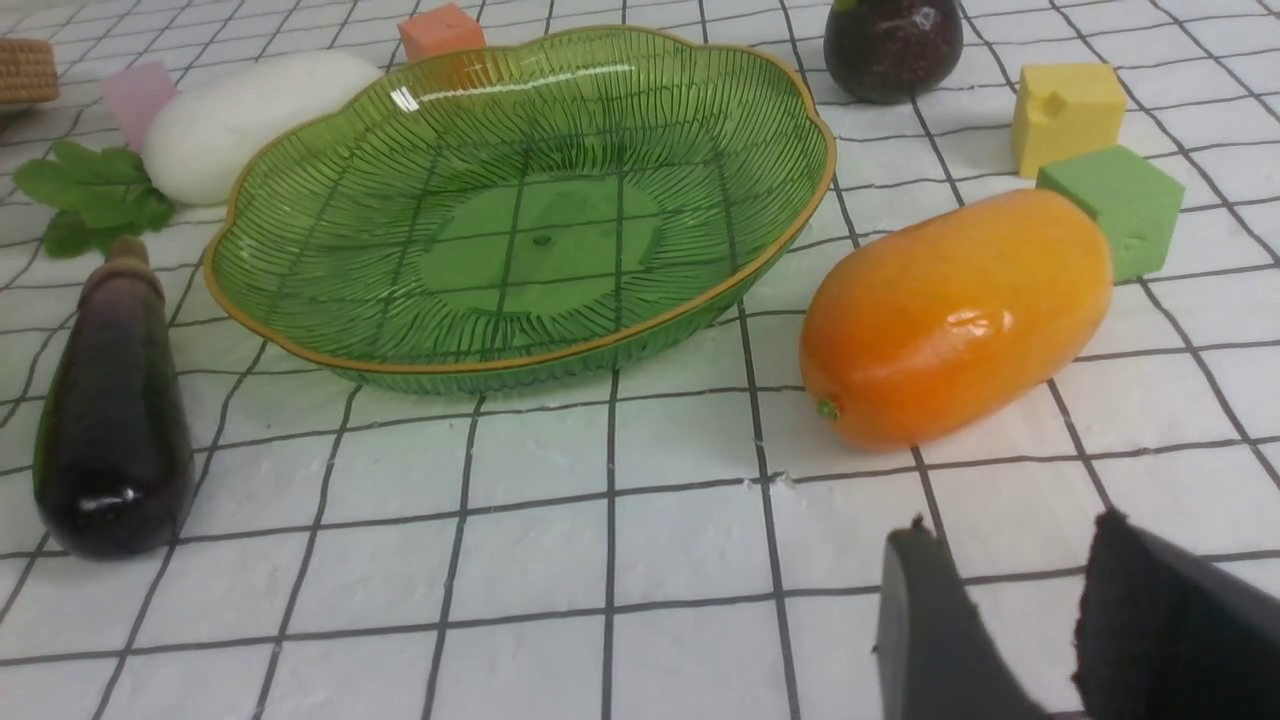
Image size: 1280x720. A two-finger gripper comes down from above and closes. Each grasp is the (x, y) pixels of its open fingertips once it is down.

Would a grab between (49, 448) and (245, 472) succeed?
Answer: Yes

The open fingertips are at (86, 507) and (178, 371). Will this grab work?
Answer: No

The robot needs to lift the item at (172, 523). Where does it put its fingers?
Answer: [[31, 585], [241, 413]]

